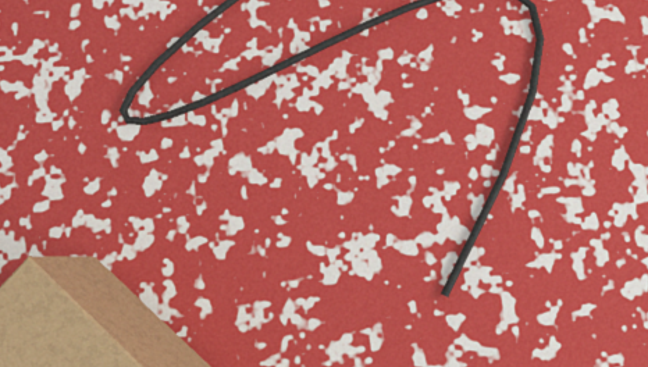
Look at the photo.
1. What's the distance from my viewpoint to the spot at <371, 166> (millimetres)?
265 mm
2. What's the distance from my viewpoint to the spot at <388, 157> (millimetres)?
264 mm
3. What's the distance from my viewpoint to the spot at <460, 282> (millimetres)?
255 mm
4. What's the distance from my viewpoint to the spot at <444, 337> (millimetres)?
253 mm
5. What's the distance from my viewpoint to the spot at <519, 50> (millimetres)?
265 mm
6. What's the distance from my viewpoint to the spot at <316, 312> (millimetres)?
259 mm
